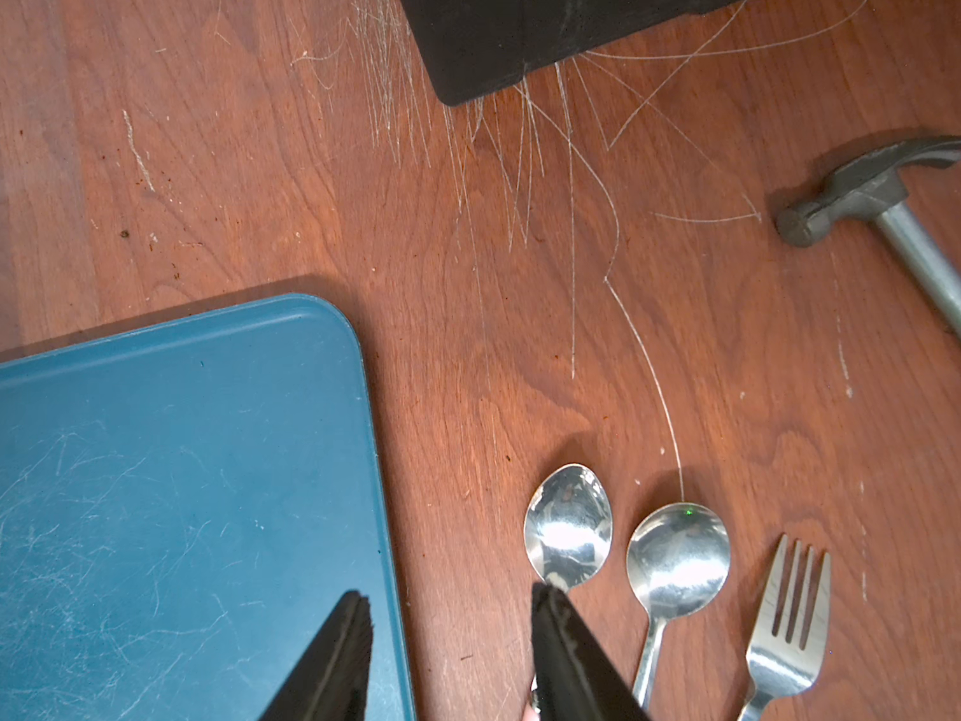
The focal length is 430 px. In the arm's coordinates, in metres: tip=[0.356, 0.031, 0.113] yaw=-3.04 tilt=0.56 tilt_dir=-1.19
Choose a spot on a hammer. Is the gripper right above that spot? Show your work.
Hammer: pixel (924, 260)
Spot straight below the gripper: (496, 509)
Offset right in the picture ≈ 0.163 m
Offset up in the picture ≈ 0.097 m
Picture right, in the arm's axes = (cos(yaw), sin(yaw)) = (cos(-3.04), sin(-3.04)) = (-0.995, -0.101)
Picture up, in the arm's axes = (-sin(yaw), cos(yaw)) = (0.101, -0.995)
Move = offset right · picture right + offset up · picture up = 0.163 · (-0.995, -0.101) + 0.097 · (0.101, -0.995) = (-0.152, -0.113) m
Target = tip + move = (0.356, 0.031) + (-0.152, -0.113) = (0.204, -0.082) m
Distance to move = √((-0.152)² + (-0.113)²) = 0.189 m
Lined up (within 0.02 m)? 0.189 ≥ 0.02, so no
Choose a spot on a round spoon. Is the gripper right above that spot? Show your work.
Round spoon: pixel (677, 559)
Spot straight below the gripper: (496, 509)
Offset right in the picture ≈ 0.071 m
Offset up in the picture ≈ -0.010 m
Picture right, in the arm's axes = (cos(yaw), sin(yaw)) = (cos(-3.04), sin(-3.04)) = (-0.995, -0.101)
Picture up, in the arm's axes = (-sin(yaw), cos(yaw)) = (0.101, -0.995)
Move = offset right · picture right + offset up · picture up = 0.071 · (-0.995, -0.101) + (-0.010) · (0.101, -0.995) = (-0.072, 0.003) m
Target = tip + move = (0.356, 0.031) + (-0.072, 0.003) = (0.284, 0.034) m
Distance to move = √((-0.072)² + 0.003²) = 0.072 m
Lined up (within 0.02 m)? 0.072 ≥ 0.02, so no
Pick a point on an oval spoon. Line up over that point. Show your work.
Oval spoon: pixel (569, 527)
Spot straight below the gripper: (496, 509)
Offset right in the picture ≈ 0.031 m
Offset up in the picture ≈ -0.001 m
Picture right, in the arm's axes = (cos(yaw), sin(yaw)) = (cos(-3.04), sin(-3.04)) = (-0.995, -0.101)
Picture up, in the arm's axes = (-sin(yaw), cos(yaw)) = (0.101, -0.995)
Move = offset right · picture right + offset up · picture up = 0.031 · (-0.995, -0.101) + (-0.001) · (0.101, -0.995) = (-0.031, -0.002) m
Target = tip + move = (0.356, 0.031) + (-0.031, -0.002) = (0.325, 0.029) m
Distance to move = √((-0.031)² + (-0.002)²) = 0.031 m
Lined up already (within 0.02 m)? 0.031 ≥ 0.02, so no
